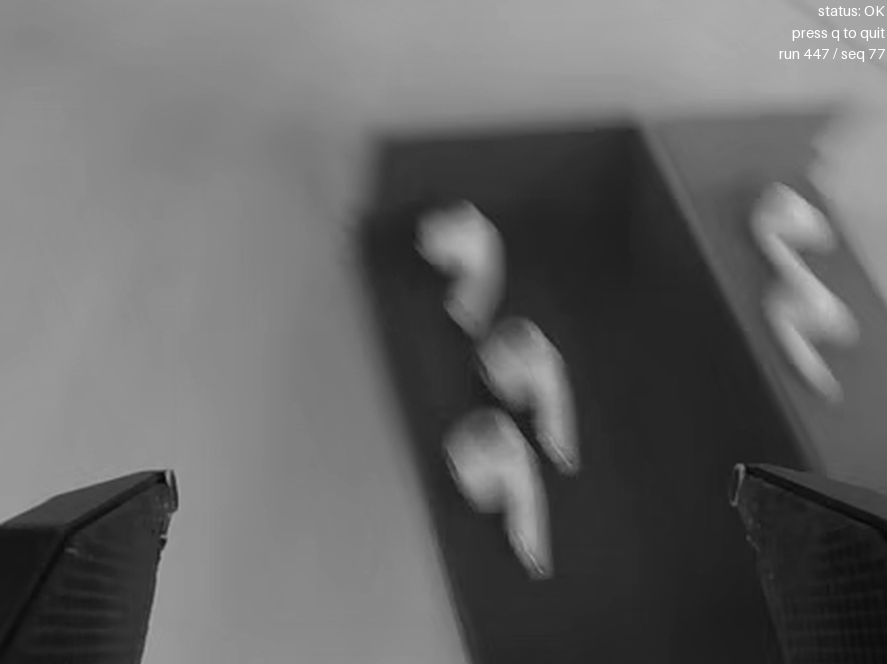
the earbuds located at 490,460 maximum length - 5 centimetres
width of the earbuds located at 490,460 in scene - 2 centimetres
